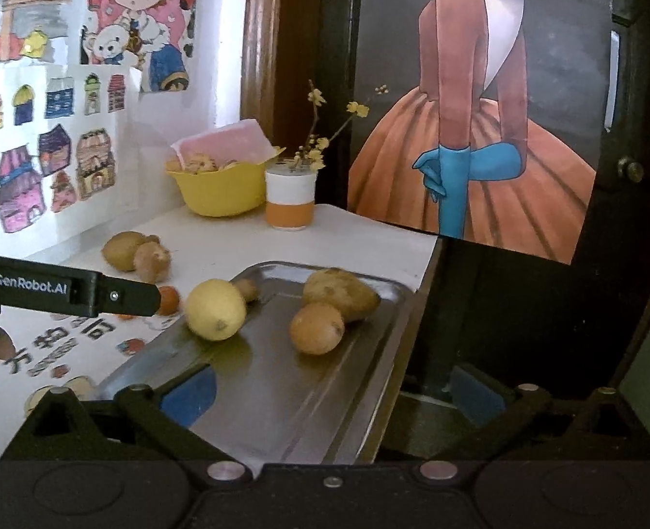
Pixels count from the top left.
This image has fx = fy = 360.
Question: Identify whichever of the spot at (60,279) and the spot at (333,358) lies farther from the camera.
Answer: spot at (333,358)

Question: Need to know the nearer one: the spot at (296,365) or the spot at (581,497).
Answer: spot at (581,497)

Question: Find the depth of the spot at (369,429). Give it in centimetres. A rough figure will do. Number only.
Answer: 22

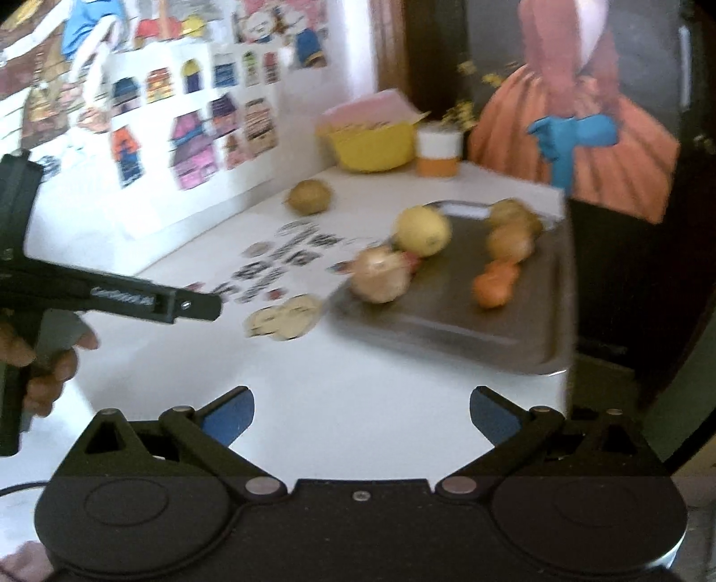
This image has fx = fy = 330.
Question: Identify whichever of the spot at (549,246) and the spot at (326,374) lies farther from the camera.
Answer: spot at (549,246)

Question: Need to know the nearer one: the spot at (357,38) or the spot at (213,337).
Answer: spot at (213,337)

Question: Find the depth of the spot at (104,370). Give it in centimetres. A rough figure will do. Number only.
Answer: 25

